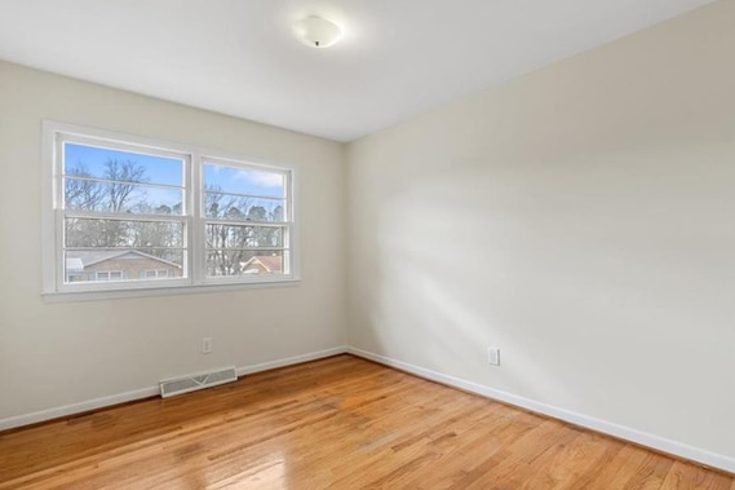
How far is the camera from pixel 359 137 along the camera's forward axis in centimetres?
431

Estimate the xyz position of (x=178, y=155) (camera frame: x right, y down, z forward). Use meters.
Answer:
(-1.67, -0.79, 3.41)

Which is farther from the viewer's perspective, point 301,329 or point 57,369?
point 301,329

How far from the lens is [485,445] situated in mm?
2239

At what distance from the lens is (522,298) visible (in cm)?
279

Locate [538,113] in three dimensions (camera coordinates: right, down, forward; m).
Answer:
(1.24, -0.96, 2.72)

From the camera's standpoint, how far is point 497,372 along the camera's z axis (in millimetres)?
2920

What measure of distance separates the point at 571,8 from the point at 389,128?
6.85 ft

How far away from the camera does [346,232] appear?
4.50 m

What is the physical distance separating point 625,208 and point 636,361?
0.93 metres

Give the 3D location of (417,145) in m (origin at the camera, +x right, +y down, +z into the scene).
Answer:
(0.49, -0.96, 3.65)

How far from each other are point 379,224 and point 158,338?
2306mm

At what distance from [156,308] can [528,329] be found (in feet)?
9.82

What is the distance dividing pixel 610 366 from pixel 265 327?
2.97 meters

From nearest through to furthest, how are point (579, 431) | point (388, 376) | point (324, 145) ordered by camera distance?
point (579, 431), point (388, 376), point (324, 145)

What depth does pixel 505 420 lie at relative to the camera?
2562 millimetres

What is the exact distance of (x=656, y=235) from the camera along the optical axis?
2.16m

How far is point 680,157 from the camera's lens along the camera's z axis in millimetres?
2088

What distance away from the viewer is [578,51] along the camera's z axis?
248 cm

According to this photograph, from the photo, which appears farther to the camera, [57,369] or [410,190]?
[410,190]

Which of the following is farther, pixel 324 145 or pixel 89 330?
pixel 324 145

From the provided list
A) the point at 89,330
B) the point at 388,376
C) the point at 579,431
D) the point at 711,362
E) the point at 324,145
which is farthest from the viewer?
the point at 324,145

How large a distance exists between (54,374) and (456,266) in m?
3.15
